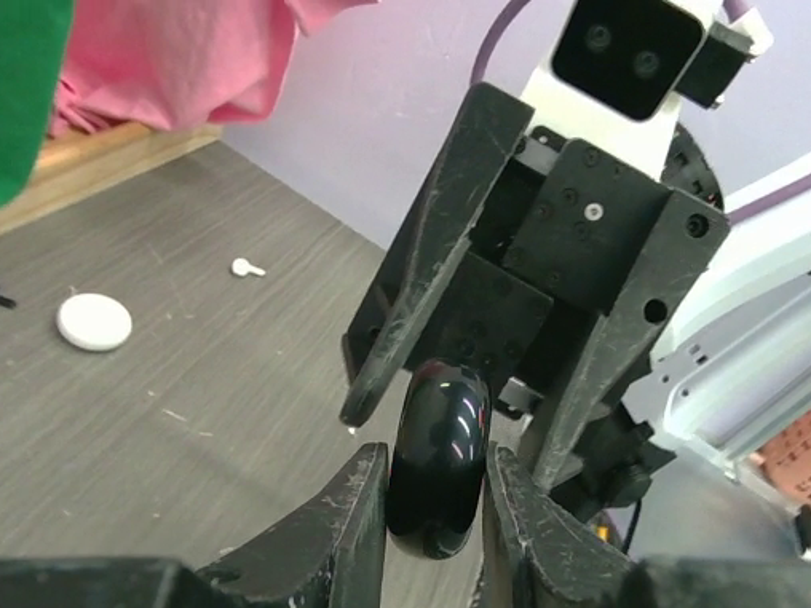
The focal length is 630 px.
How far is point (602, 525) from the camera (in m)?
0.614
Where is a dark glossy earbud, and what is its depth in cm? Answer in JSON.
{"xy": [439, 458], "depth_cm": 12.8}
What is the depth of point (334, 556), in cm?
8.1
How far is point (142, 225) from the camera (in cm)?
58.0
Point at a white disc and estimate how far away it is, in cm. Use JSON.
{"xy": [94, 323], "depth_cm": 46.3}
